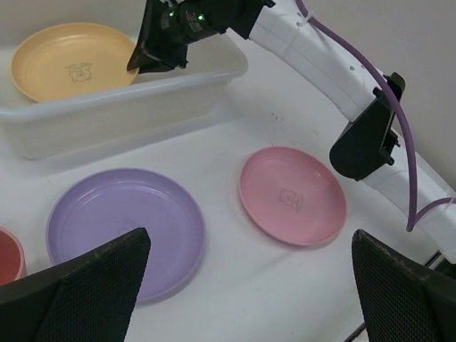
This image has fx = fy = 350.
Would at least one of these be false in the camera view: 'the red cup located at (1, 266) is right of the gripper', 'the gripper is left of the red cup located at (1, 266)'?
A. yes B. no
A
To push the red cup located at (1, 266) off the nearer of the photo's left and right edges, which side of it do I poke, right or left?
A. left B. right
B
